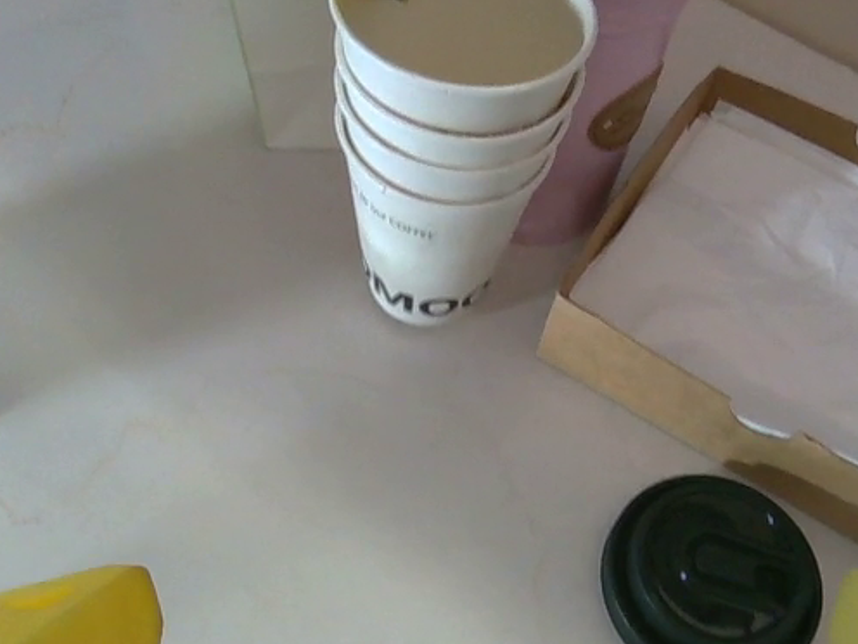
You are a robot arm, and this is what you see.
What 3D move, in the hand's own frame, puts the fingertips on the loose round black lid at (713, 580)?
right: 0.089 m / down: 0.130 m / forward: 0.136 m

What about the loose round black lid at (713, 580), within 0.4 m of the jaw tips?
yes

